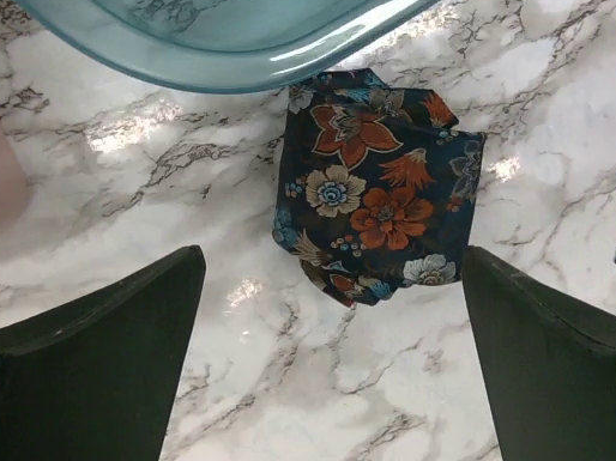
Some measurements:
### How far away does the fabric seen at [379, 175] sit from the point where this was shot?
It's about 18.8 centimeters away.

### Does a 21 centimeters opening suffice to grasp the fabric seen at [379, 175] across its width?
Yep.

